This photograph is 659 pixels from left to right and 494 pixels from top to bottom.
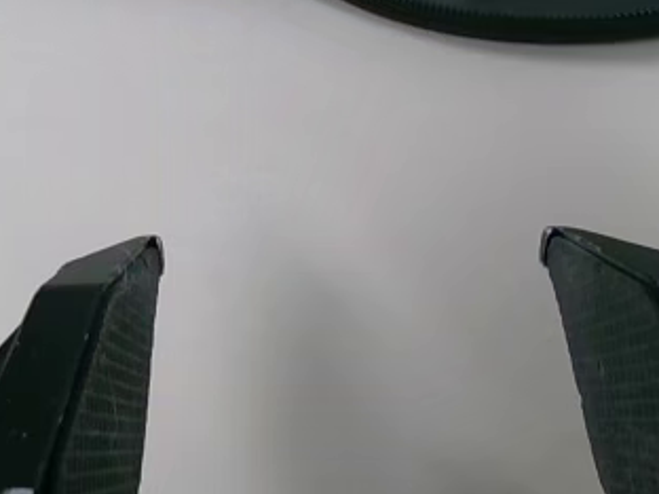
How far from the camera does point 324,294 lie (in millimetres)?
160

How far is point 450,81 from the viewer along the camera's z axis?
19.6 centimetres

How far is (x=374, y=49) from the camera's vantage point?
0.204 metres

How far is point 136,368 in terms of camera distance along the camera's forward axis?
0.083m

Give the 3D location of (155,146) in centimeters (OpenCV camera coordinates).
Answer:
(-4.0, -2.3, 19.1)

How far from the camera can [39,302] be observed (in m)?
0.076

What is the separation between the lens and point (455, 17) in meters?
0.196

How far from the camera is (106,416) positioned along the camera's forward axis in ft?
0.237

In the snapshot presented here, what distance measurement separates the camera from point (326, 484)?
0.445 feet

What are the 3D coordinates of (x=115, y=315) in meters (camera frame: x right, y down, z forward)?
(-0.020, 0.006, 0.077)

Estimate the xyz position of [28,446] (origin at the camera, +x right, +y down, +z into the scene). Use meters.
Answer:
(-0.023, 0.015, 0.062)

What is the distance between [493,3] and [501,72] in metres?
0.018

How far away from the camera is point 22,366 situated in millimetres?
69
